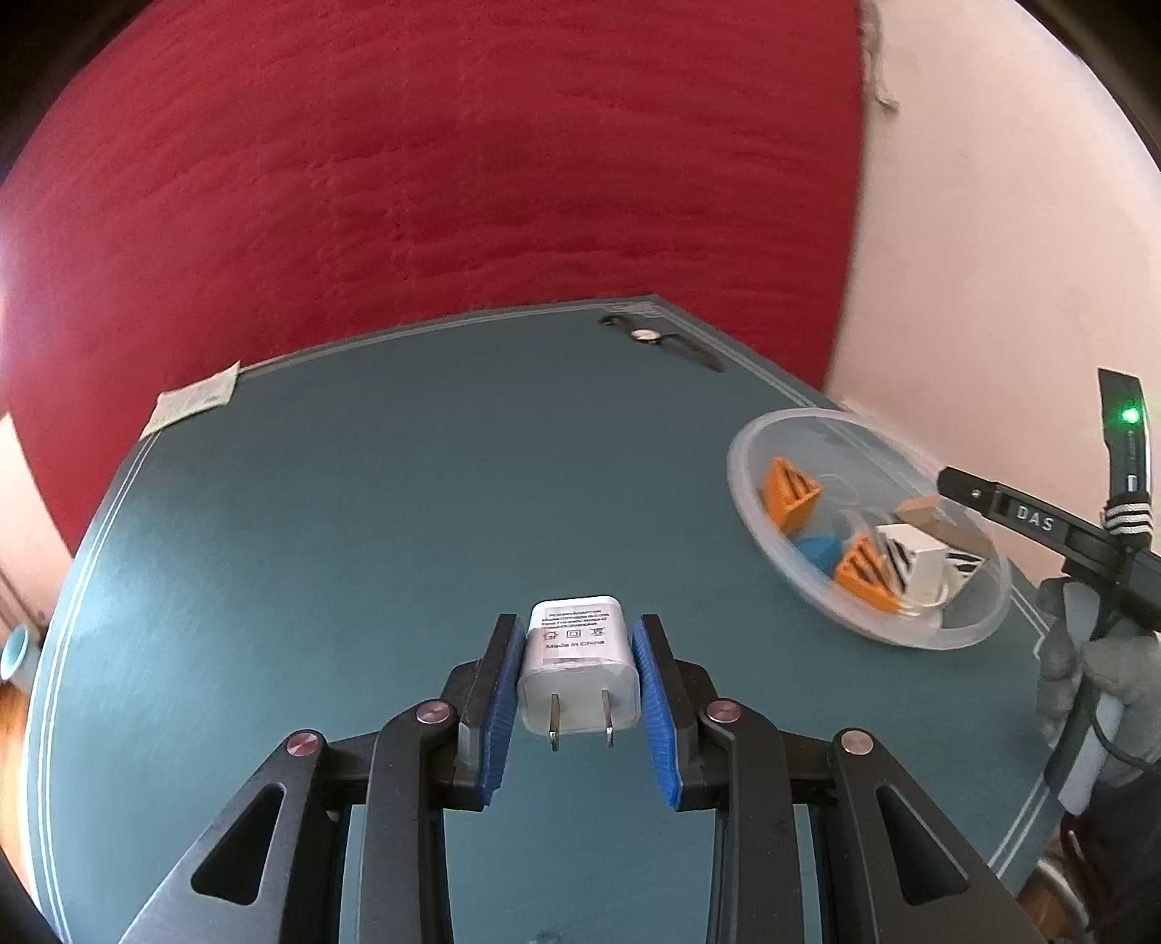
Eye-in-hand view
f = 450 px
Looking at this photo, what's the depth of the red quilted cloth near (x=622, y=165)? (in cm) Roughly 49.9 cm from the viewpoint.
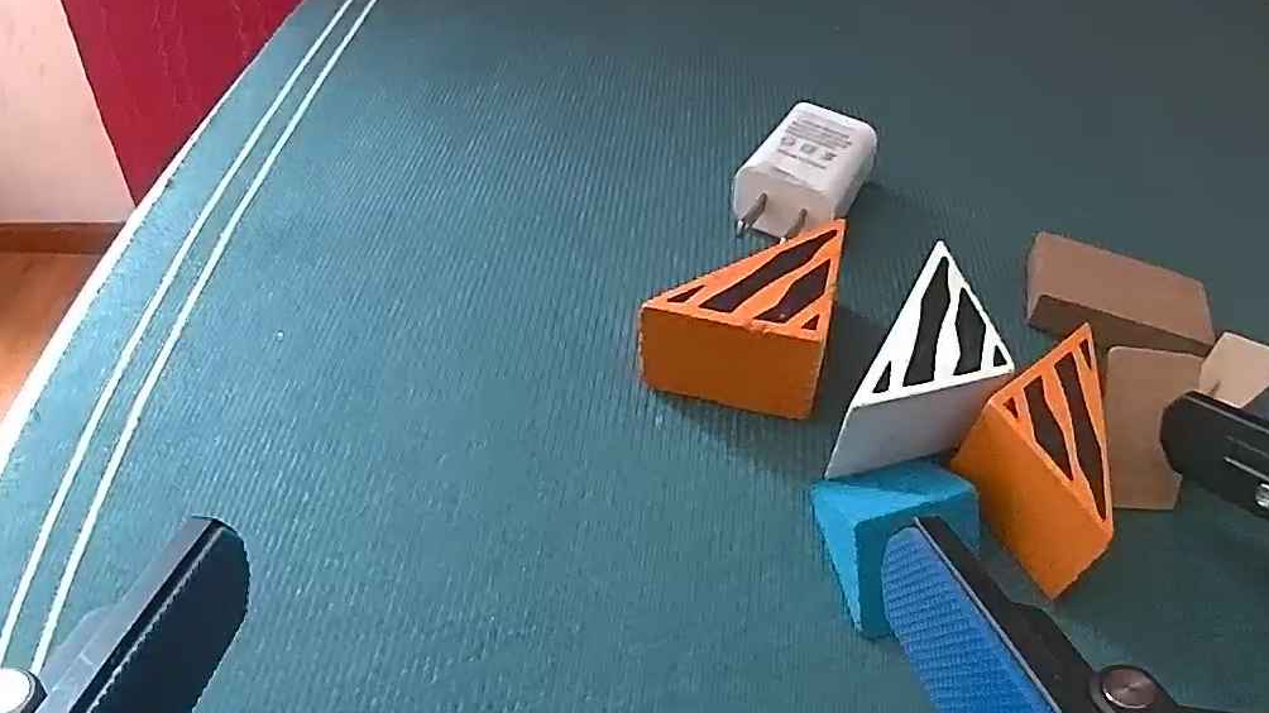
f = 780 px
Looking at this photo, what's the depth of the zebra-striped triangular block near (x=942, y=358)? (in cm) Roughly 15.0 cm from the viewpoint.
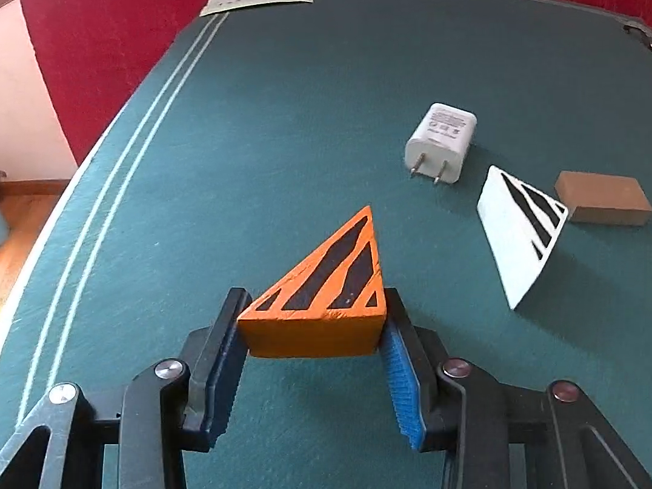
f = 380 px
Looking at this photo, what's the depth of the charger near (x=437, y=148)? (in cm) Roughly 17.7 cm from the viewpoint.
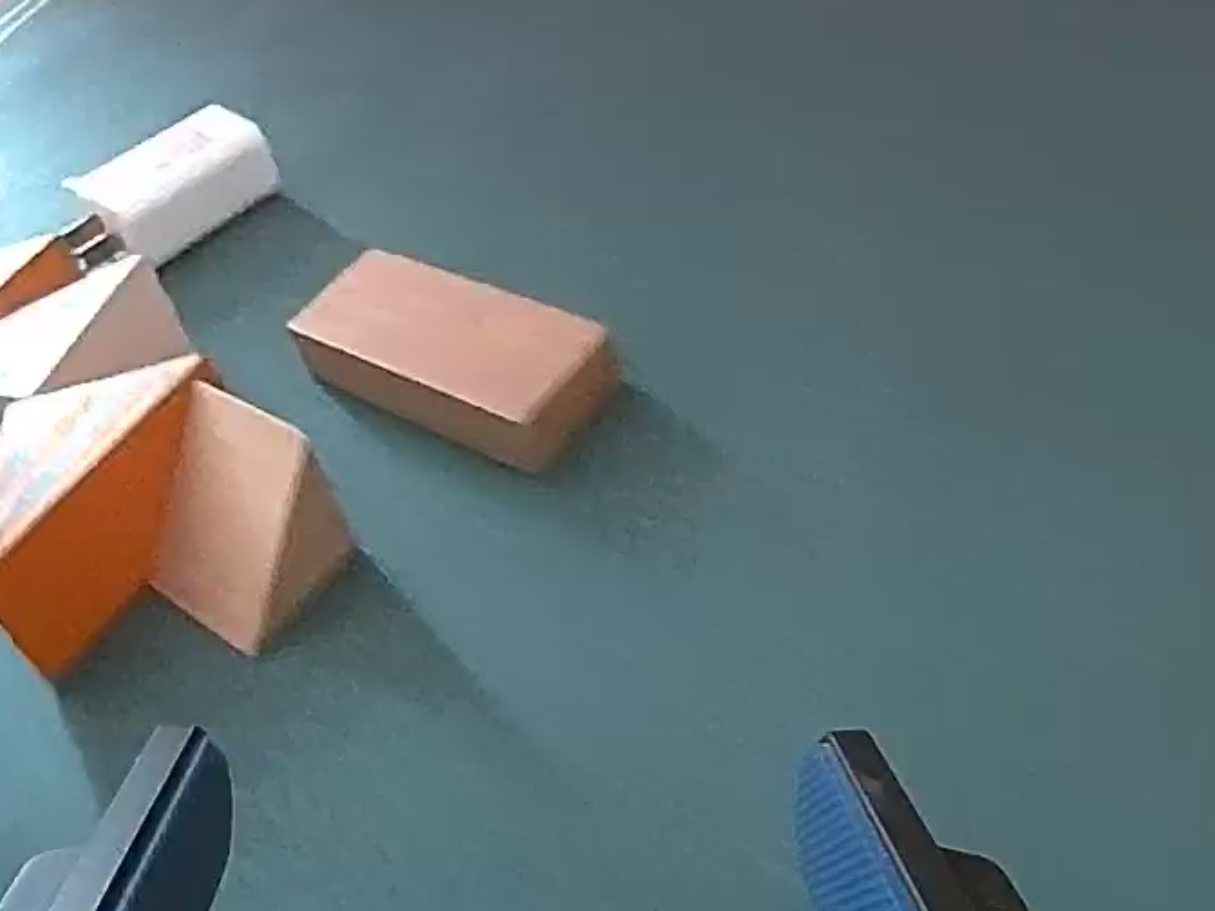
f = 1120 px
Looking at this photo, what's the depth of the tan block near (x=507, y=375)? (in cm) Roughly 19.1 cm from the viewpoint.
